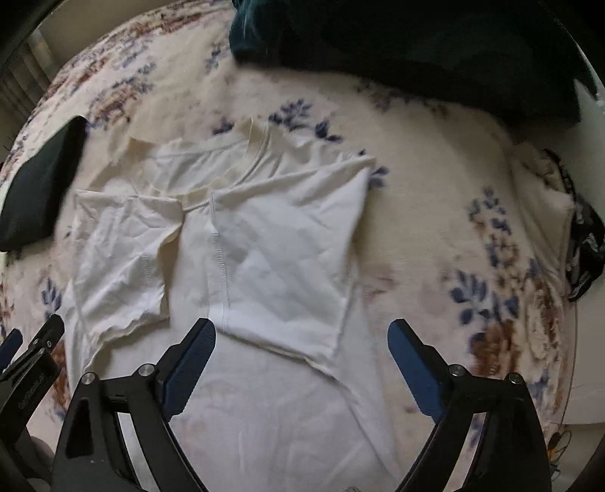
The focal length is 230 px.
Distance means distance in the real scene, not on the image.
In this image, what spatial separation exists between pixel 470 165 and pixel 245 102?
27.8 centimetres

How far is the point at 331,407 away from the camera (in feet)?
0.541

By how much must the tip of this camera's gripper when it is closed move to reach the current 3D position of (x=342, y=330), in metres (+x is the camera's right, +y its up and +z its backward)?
(0.031, -0.021, -0.050)

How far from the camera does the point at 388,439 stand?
15.7cm

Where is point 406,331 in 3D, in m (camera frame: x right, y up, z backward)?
(0.044, -0.031, -0.089)

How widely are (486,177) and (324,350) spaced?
277mm

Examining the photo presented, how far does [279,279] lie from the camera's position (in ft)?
0.612

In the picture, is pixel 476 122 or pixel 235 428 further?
pixel 476 122

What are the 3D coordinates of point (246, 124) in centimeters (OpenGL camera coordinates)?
(-5.8, 14.0, -21.7)

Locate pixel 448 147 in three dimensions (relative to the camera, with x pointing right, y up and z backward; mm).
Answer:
(176, 132, -222)

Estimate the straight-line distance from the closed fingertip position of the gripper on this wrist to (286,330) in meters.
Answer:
0.054

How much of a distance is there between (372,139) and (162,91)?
0.290 m

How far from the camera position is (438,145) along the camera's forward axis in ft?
0.725

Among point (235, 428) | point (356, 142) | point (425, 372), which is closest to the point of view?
point (425, 372)

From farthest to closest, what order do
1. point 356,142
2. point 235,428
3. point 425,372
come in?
point 356,142 > point 235,428 > point 425,372

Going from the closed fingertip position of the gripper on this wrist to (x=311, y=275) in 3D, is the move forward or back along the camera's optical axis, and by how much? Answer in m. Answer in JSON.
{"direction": "forward", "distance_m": 0.059}

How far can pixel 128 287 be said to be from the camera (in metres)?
0.178

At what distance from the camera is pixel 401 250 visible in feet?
0.636

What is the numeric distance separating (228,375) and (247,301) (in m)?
0.063

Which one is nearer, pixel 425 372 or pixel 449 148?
pixel 425 372

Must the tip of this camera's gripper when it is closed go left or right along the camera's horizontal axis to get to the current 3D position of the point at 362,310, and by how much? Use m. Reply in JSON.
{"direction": "right", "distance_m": 0.048}

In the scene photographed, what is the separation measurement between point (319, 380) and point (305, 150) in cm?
20.4

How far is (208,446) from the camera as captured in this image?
0.146m

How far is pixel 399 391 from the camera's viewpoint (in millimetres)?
169

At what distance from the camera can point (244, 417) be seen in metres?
0.158

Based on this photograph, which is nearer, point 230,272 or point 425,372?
point 425,372

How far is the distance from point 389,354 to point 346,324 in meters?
0.046
